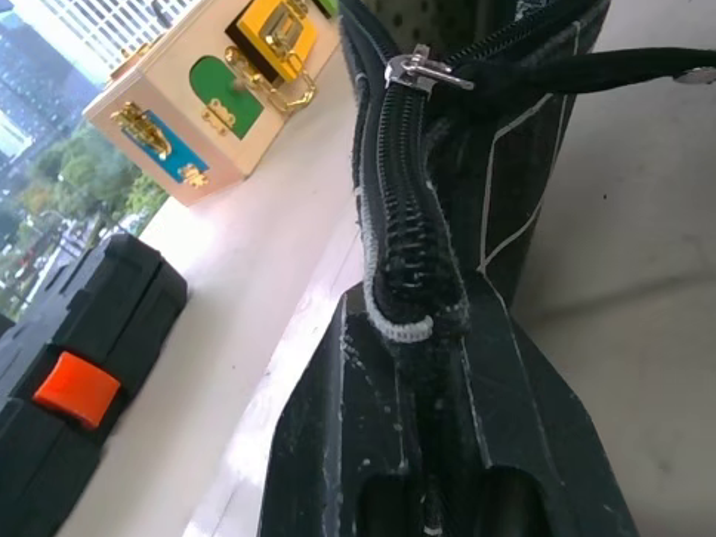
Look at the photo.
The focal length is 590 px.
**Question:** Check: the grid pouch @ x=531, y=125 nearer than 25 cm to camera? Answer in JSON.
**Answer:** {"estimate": true}

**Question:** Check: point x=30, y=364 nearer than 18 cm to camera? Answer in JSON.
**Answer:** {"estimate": false}

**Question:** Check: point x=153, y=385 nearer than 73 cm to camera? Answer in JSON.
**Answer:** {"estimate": true}

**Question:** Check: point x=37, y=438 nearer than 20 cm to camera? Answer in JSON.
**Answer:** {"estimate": false}

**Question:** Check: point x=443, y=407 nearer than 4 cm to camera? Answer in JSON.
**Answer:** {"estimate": false}

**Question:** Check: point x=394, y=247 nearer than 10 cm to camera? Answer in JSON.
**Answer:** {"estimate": true}

